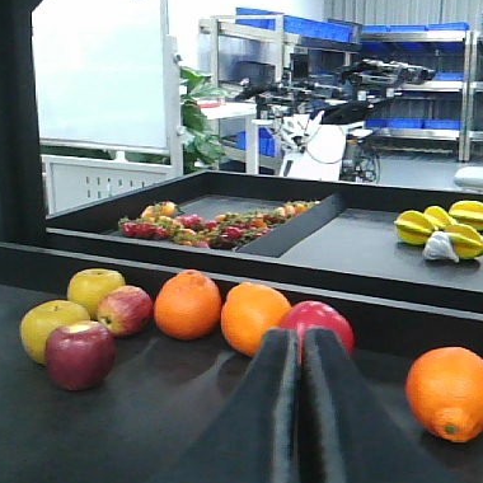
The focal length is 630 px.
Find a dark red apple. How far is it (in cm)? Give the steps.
Pixel: (125, 310)
Edges: (109, 293), (142, 327)
Span in the image = √((142 − 109)² + (327 − 293)²) = 47 px
Real span ≈ 6.5 cm
Distance = focal length × real span ÷ span in the image = 630 × 6.5 ÷ 47 = 87.1 cm
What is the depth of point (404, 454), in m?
0.077
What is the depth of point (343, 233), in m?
1.443
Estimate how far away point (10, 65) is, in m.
1.064
